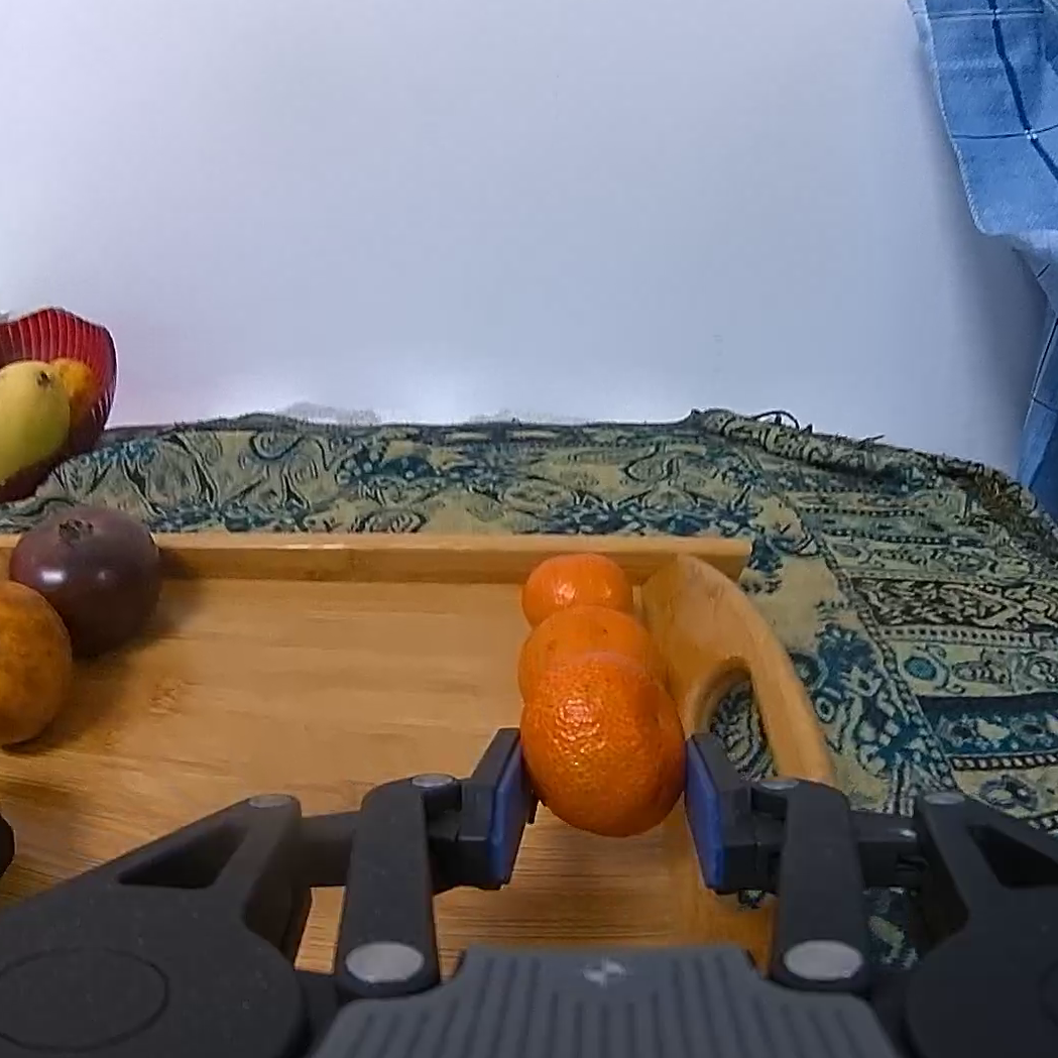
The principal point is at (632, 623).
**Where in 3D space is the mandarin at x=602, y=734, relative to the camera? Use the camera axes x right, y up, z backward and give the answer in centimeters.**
-0.2, -3.0, -13.3

